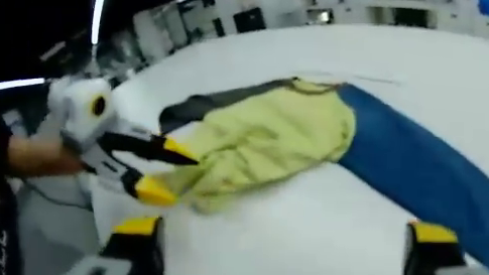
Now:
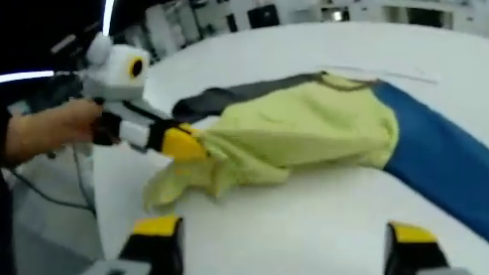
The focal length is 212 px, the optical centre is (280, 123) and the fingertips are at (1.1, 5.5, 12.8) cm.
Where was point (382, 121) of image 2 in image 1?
[343, 123]
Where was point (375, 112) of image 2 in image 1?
[338, 114]
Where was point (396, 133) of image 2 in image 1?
[354, 134]
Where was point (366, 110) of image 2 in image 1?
[330, 113]
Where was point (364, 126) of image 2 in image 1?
[327, 128]
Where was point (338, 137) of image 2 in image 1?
[304, 140]
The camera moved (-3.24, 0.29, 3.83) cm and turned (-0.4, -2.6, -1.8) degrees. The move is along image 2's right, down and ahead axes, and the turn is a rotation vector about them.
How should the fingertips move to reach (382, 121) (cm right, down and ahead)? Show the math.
In image 1: (343, 123)
Lens distortion: too large to triangulate
Estimated depth ≈ 25.4 cm
Right of the camera ≈ 13.3 cm
Down from the camera ≈ -0.3 cm
Offset = (right, down, depth) - fingertips = (13.3, -0.3, 25.4) - (1.1, 5.5, 12.8) = (12.2, -5.8, 12.6) cm
Would the fingertips close on that exact spot? no
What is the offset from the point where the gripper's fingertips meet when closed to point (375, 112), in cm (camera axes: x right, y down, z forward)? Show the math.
In image 1: (338, 114)
Lens distortion: too large to triangulate
Estimated depth ≈ 28.3 cm
Right of the camera ≈ 13.7 cm
Down from the camera ≈ -1.7 cm
Offset = (right, down, depth) - fingertips = (13.7, -1.7, 28.3) - (1.1, 5.5, 12.8) = (12.6, -7.2, 15.5) cm
Would the fingertips close on that exact spot? no
